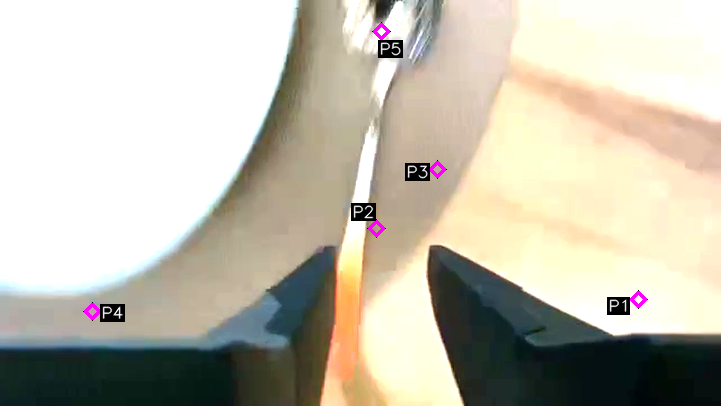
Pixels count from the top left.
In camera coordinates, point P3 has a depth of 14 cm.
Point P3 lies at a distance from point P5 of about 5 cm.
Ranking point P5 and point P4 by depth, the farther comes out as point P4.
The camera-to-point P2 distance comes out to 15 cm.
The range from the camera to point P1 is 13 cm.
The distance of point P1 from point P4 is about 25 cm.
